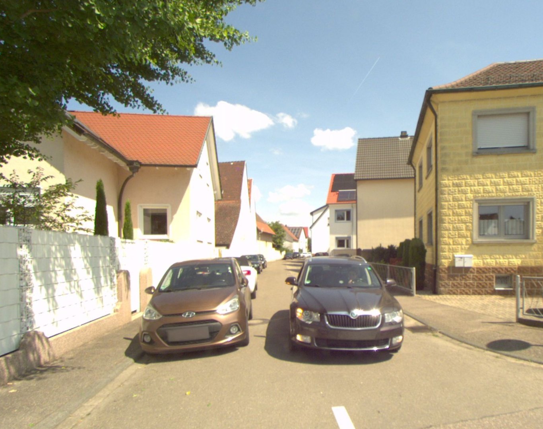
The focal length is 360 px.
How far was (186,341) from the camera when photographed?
17.3 ft

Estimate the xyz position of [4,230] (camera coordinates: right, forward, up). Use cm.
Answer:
(-613, 953, -45)

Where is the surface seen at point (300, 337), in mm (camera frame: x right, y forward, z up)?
(417, 4853, -1713)

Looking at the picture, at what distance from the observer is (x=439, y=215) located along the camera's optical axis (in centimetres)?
1153

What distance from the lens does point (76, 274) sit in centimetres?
690

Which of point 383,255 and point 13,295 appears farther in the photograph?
point 383,255

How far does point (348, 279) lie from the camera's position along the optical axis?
7.02 metres

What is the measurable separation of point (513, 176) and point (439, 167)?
228 cm

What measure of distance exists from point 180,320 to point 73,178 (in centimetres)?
878

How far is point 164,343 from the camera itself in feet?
16.6

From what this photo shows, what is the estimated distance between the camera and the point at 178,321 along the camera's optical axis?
5.57 metres

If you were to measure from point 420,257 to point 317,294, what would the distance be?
27.3 ft

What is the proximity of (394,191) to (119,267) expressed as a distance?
19.6 metres

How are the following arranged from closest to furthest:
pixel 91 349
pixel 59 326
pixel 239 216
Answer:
pixel 59 326 → pixel 91 349 → pixel 239 216

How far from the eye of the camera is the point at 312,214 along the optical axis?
5371cm

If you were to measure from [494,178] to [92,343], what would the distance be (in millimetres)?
11707

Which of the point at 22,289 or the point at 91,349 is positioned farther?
the point at 91,349

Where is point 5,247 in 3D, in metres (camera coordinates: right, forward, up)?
(-3.33, 5.15, -0.47)

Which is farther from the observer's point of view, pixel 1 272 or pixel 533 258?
pixel 533 258

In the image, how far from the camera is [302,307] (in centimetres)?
531

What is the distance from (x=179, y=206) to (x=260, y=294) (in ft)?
16.2

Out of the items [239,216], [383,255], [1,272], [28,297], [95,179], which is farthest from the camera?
[239,216]

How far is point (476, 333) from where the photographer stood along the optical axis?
670 cm
